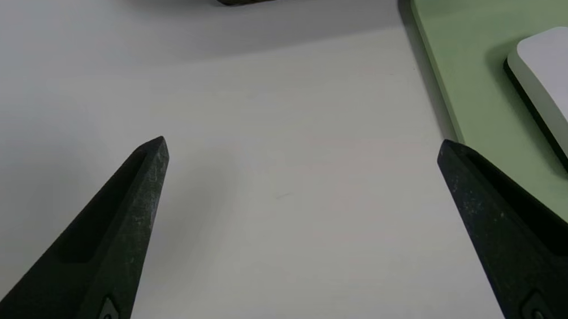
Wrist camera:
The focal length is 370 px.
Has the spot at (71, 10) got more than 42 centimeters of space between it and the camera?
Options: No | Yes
No
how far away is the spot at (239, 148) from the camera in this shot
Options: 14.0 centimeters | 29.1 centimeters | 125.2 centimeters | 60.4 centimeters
29.1 centimeters
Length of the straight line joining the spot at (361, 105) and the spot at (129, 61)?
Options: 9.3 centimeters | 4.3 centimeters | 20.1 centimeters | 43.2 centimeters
20.1 centimeters
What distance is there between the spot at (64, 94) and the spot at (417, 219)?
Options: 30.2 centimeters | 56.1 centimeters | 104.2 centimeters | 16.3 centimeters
30.2 centimeters
